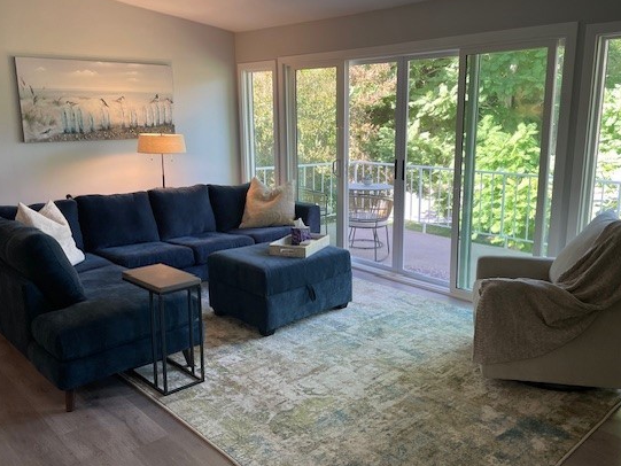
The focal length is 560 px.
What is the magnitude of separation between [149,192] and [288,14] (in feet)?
6.97

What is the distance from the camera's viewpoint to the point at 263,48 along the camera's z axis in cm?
599

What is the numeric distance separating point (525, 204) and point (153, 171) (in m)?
3.72

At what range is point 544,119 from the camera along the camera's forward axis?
387 centimetres

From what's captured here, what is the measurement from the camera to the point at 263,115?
6.27 metres

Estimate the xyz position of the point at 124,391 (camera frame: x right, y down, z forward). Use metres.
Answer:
(-1.02, 0.87, 3.07)

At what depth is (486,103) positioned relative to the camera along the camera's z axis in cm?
421

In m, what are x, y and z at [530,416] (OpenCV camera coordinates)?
(1.10, 0.91, 2.77)

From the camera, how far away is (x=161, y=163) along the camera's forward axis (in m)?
5.91

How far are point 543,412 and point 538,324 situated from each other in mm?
441

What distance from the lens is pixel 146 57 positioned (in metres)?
5.65

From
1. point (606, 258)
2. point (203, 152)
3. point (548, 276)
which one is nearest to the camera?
point (606, 258)

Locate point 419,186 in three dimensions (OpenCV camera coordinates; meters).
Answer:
(1.01, -0.43, 5.13)

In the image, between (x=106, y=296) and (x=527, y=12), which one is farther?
(x=527, y=12)

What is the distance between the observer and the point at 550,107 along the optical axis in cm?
383

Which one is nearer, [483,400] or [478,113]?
[483,400]

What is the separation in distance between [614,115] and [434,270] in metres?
2.08

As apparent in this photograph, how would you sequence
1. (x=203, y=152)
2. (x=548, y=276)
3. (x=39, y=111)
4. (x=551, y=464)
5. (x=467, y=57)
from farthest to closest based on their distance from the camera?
(x=203, y=152) > (x=39, y=111) > (x=467, y=57) > (x=548, y=276) > (x=551, y=464)

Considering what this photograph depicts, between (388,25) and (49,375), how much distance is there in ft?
12.2

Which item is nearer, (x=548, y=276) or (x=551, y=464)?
(x=551, y=464)

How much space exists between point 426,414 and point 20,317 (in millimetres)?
2206

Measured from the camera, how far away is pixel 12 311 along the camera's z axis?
3129mm

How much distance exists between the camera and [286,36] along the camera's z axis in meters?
5.71
